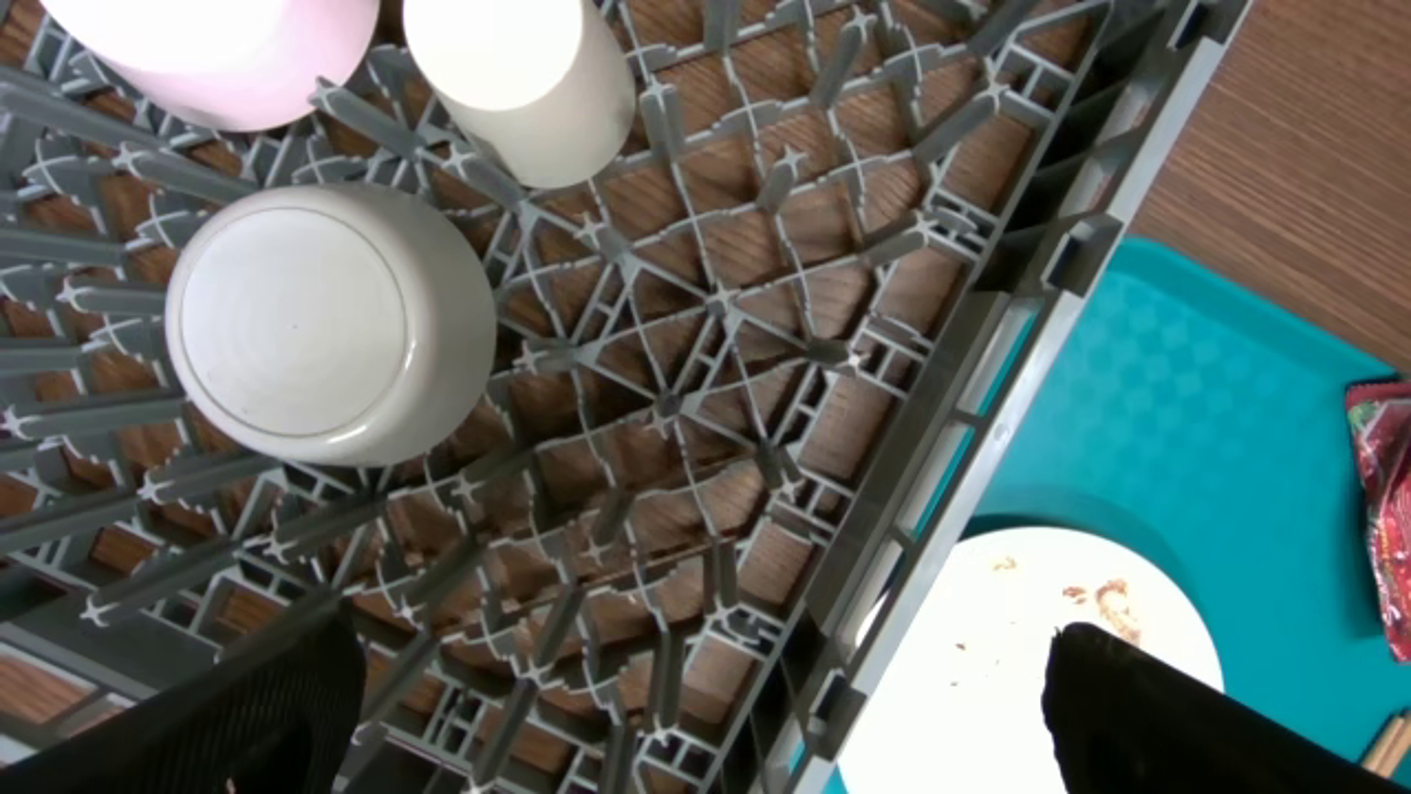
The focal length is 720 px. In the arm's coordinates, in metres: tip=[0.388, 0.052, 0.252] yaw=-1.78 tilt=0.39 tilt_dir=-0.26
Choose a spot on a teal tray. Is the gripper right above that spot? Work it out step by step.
Teal tray: at (1178, 455)
Spot straight below the gripper: (693, 432)
Offset right in the picture ≈ 0.240 m
Offset up in the picture ≈ -0.009 m
Picture right, in the arm's axes = (cos(yaw), sin(yaw)) = (cos(-1.78), sin(-1.78)) = (-0.208, -0.978)
Picture up, in the arm's axes = (-sin(yaw), cos(yaw)) = (0.978, -0.208)
Move = offset right · picture right + offset up · picture up = 0.240 · (-0.208, -0.978) + (-0.009) · (0.978, -0.208) = (-0.059, -0.233) m
Goal = tip + move = (0.388, 0.052) + (-0.059, -0.233) = (0.329, -0.181) m
Distance to move = √((-0.059)² + (-0.233)²) = 0.240 m
Lined up (within 0.02 m)? 0.240 ≥ 0.02, so no
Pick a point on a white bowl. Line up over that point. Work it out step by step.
White bowl: at (331, 301)
Spot straight below the gripper: (693, 432)
Offset right in the picture ≈ -0.127 m
Offset up in the picture ≈ 0.055 m
Picture right, in the arm's axes = (cos(yaw), sin(yaw)) = (cos(-1.78), sin(-1.78)) = (-0.208, -0.978)
Picture up, in the arm's axes = (-sin(yaw), cos(yaw)) = (0.978, -0.208)
Move = offset right · picture right + offset up · picture up = -0.127 · (-0.208, -0.978) + 0.055 · (0.978, -0.208) = (0.080, 0.113) m
Goal = tip + move = (0.388, 0.052) + (0.080, 0.113) = (0.468, 0.165) m
Distance to move = √(0.080² + 0.113²) = 0.138 m
Lined up before moving (within 0.02 m)? 0.138 ≥ 0.02, so no
